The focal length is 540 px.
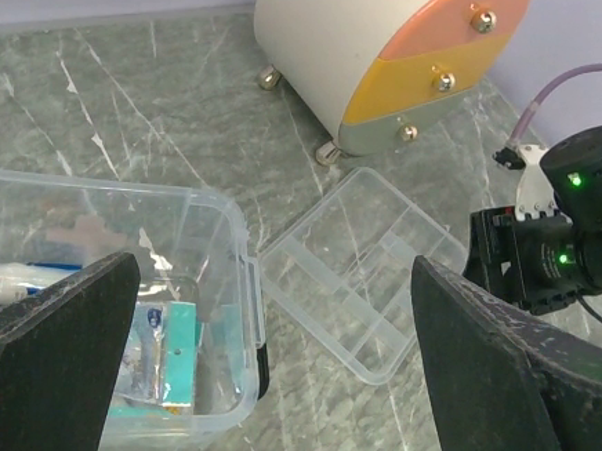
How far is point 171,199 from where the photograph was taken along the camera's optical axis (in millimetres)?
388

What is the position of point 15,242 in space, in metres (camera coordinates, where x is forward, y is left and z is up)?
(0.399, 0.213, -0.012)

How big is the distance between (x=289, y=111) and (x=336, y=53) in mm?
161

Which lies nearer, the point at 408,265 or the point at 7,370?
the point at 7,370

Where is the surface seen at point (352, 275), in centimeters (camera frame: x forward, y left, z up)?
(54.5, -5.2, -4.9)

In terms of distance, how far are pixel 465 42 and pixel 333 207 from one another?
21.3cm

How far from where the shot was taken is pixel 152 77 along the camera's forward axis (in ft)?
1.96

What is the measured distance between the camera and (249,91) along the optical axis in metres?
0.64

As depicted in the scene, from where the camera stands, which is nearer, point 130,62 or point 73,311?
point 73,311

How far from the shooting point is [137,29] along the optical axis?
631 millimetres

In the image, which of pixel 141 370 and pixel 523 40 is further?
pixel 523 40

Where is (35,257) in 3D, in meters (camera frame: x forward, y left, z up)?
(0.418, 0.207, -0.025)

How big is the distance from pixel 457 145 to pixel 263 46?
297mm

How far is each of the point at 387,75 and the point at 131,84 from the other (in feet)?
0.92

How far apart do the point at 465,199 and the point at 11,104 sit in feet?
1.69

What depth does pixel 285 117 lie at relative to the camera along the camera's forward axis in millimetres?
635

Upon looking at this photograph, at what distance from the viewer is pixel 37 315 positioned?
0.10 metres

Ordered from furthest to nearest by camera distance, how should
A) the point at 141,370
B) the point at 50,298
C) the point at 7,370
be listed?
the point at 141,370
the point at 50,298
the point at 7,370

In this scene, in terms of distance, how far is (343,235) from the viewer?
1.868 ft

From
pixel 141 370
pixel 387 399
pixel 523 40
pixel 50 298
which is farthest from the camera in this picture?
pixel 523 40

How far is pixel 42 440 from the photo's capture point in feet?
0.32

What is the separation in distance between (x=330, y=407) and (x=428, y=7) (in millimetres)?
343

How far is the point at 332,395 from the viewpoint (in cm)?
46.9
